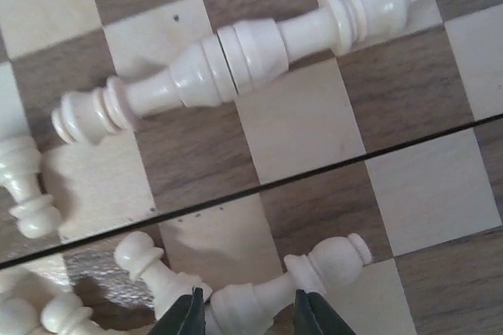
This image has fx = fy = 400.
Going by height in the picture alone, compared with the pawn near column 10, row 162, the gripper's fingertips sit lower.
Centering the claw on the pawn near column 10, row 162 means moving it 64 mm left and 29 mm up.
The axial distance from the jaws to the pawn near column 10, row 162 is 23 mm.
